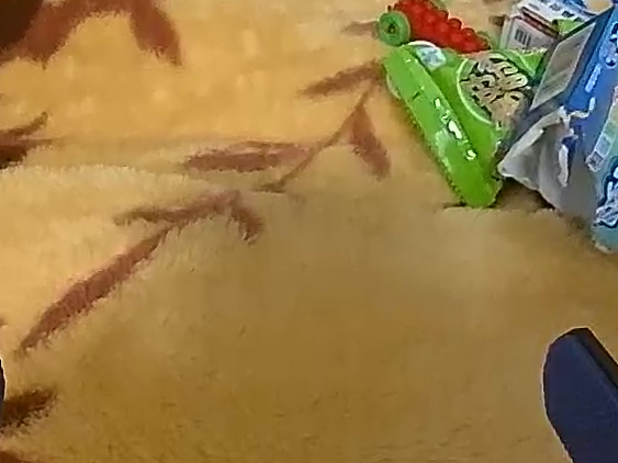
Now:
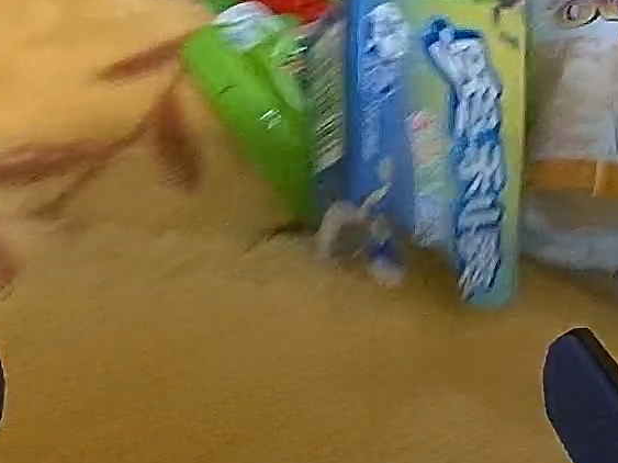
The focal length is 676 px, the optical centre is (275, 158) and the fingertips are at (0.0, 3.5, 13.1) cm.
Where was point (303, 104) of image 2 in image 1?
[479, 113]
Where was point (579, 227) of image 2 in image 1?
out of view
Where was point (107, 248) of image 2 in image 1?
[323, 213]
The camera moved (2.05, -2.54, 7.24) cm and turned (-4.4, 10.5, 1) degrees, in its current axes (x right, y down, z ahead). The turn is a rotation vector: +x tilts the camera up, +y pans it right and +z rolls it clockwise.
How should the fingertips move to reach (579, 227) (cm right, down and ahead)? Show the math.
Same point in image 1: out of view, so can't triangulate
Depth ≈ 18.6 cm
Right of the camera ≈ 9.0 cm
Down from the camera ≈ 2.1 cm
From the fingertips = (right, down, depth) − fingertips = (9.0, 2.1, 18.6) − (0.0, 3.5, 13.1) = (9.0, -1.4, 5.5) cm
Between the fingers? no
